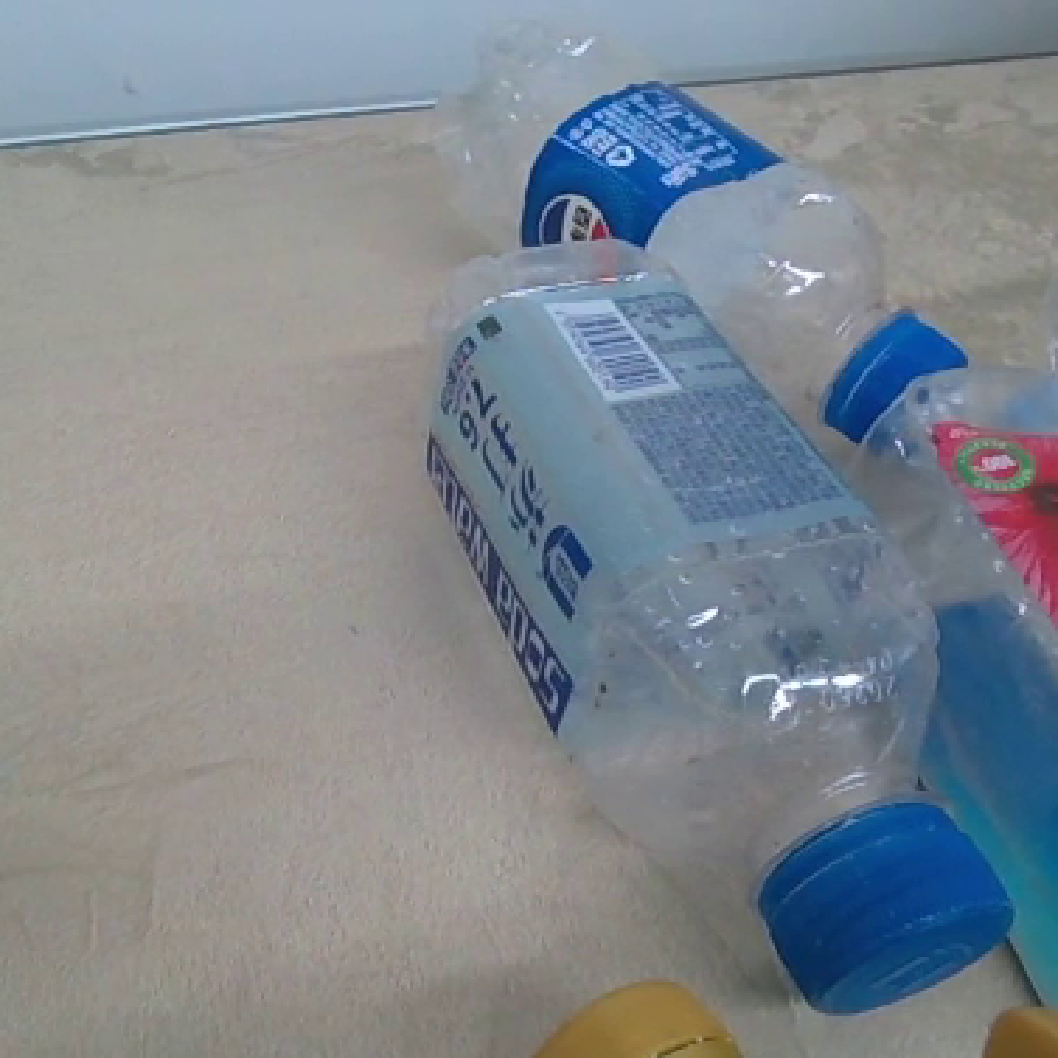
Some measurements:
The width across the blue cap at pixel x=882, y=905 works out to 32 millimeters.
